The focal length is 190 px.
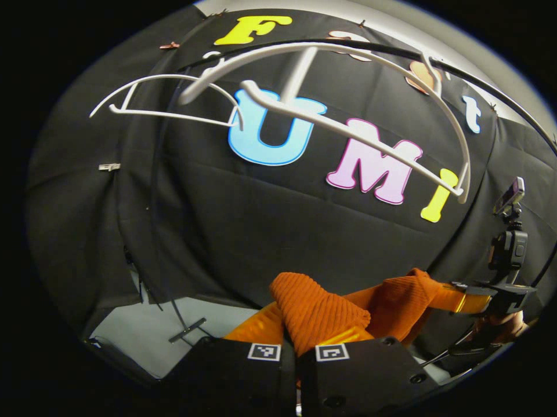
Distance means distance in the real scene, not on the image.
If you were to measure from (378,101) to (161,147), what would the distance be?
73.7cm

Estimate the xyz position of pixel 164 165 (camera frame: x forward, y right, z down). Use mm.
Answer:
(618, -455, -189)

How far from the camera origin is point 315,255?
70.7 centimetres

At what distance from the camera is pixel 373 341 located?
0.06 metres

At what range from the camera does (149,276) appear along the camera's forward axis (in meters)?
0.80

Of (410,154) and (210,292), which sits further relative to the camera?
(210,292)

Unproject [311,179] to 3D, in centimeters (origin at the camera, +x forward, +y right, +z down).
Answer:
(61.6, 11.2, -11.1)

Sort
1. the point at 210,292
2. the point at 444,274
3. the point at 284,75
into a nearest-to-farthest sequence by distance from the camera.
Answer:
the point at 284,75
the point at 444,274
the point at 210,292

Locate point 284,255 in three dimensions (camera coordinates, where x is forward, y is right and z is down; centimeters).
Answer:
(71.7, 1.9, 21.4)

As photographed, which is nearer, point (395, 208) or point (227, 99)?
point (227, 99)

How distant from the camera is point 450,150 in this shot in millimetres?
512

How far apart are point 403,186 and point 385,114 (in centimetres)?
32.7

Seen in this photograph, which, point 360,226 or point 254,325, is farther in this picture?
point 360,226

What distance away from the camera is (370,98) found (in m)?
0.51

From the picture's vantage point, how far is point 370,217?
64.2 cm

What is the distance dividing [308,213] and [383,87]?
65.3 cm

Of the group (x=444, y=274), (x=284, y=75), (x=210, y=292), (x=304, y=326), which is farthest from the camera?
(x=210, y=292)

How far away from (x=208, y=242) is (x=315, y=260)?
17.61 inches

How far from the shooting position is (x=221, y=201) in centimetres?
65.8

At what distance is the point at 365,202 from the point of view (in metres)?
0.63

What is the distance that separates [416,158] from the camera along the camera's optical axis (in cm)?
55.3

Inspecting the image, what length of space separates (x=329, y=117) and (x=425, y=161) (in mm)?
434

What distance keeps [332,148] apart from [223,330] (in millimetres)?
1104
